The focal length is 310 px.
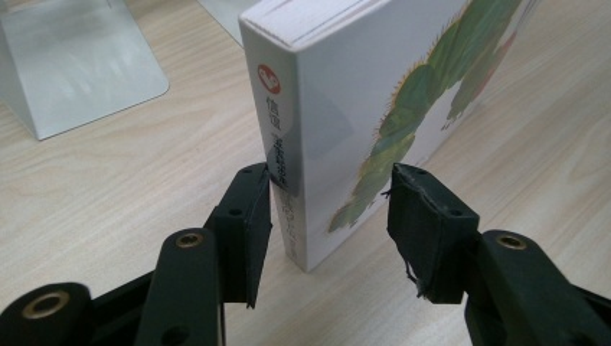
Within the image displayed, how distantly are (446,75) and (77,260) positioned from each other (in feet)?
0.623

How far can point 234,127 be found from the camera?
200 millimetres

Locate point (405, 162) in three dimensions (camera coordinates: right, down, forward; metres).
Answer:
(0.053, -0.005, 0.164)

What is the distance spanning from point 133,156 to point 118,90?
2.25 inches

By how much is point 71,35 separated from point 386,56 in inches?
10.29

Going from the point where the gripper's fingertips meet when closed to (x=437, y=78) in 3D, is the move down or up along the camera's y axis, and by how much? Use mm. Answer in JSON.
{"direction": "up", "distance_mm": 41}

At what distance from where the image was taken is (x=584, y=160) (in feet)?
0.673

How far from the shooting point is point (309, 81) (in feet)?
0.202

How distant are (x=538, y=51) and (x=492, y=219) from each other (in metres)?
0.174

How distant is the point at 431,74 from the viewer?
0.338ft

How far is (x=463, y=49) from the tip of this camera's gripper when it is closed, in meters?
0.073

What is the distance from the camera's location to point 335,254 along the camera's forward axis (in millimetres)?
163

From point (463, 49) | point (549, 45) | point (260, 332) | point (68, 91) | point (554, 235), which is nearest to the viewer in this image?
point (463, 49)

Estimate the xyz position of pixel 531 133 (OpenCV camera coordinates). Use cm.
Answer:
(15.6, -2.7, 21.3)

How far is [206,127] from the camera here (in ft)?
0.653

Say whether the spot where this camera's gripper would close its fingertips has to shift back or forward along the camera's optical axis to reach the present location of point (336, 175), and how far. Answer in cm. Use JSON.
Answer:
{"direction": "back", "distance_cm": 1.9}

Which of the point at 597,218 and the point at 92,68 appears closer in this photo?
the point at 597,218

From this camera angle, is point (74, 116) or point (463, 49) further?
point (74, 116)

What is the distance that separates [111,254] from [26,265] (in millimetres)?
39

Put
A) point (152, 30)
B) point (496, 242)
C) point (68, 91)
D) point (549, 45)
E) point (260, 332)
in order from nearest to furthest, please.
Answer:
point (496, 242)
point (260, 332)
point (68, 91)
point (152, 30)
point (549, 45)

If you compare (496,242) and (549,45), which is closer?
(496,242)

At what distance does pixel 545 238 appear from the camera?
0.176 metres

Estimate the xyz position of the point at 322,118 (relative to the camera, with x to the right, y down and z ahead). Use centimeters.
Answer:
(0.4, -1.2, 7.2)

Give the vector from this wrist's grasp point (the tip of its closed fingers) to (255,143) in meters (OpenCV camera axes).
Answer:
(-0.041, -0.025, 0.083)

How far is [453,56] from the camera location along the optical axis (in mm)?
112

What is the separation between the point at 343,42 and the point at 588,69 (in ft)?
0.972

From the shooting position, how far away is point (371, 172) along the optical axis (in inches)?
4.64
